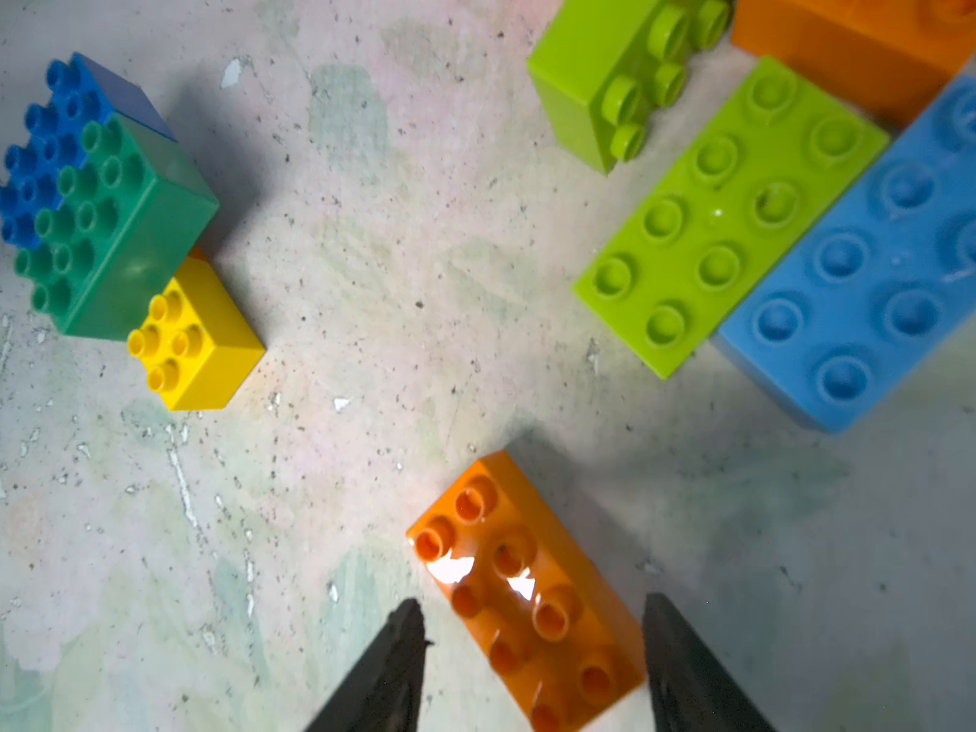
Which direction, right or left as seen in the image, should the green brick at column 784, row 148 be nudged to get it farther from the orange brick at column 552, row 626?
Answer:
Right.
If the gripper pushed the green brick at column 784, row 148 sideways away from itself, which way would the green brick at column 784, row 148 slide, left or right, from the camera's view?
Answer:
Right.
